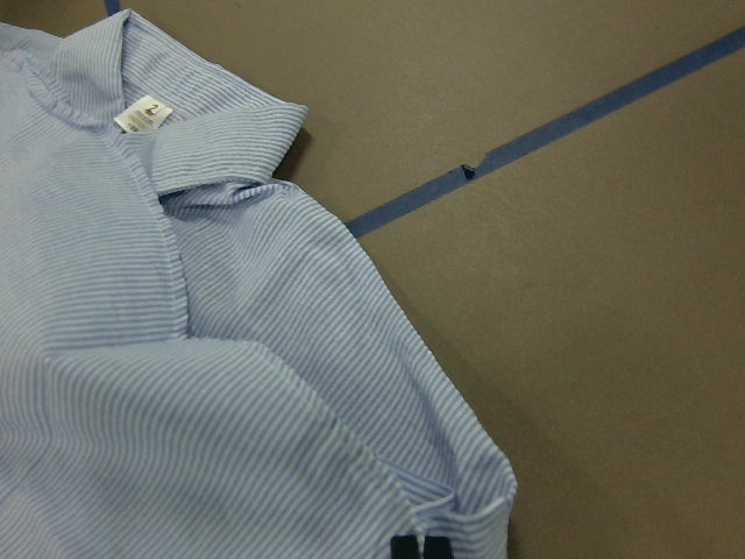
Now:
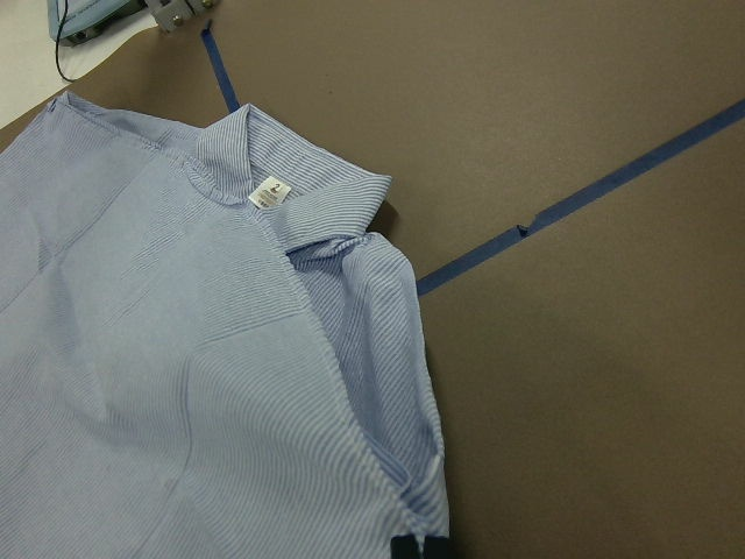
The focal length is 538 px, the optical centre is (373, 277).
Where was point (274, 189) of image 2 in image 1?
[149, 110]
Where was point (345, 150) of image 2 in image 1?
[248, 71]
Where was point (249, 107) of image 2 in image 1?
[129, 13]
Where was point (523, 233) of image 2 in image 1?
[469, 175]
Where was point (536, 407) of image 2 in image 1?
[480, 397]
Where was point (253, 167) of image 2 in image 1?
[125, 83]
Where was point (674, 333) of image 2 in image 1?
[663, 303]
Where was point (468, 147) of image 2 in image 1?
[404, 71]
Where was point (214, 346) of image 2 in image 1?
[22, 300]
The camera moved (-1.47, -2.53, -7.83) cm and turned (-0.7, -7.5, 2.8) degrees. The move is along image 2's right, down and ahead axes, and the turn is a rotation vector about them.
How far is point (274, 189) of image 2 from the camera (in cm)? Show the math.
Same point in image 1: (149, 110)
Lens distortion: small
Corrected for the turn = (149, 110) rotated by (0.7, 7.5, -2.8) degrees = (220, 119)
Shift in y = 119 - 189 = -70 px
Pixels from centre = 119 - 277 = -158 px
Depth = (focal length × move down - pixels from centre × move ahead) / shift = (538 × (-2.53) - (-158) × (-7.83)) / (-70) = (-1361.14 - 1237.14) / (-70) = -2598.28 / (-70) = 37.1 cm
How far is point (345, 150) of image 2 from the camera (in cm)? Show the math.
Same point in image 1: (248, 71)
Lens distortion: small
Corrected for the turn = (248, 71) rotated by (0.7, 7.5, -2.8) degrees = (310, 73)
Shift in y = 73 - 150 = -77 px
Pixels from centre = 73 - 277 = -204 px
Depth = (focal length × move down - pixels from centre × move ahead) / shift = (538 × (-2.53) - (-204) × (-7.83)) / (-77) = (-1361.14 - 1597.32) / (-77) = -2958.46 / (-77) = 38.4 cm
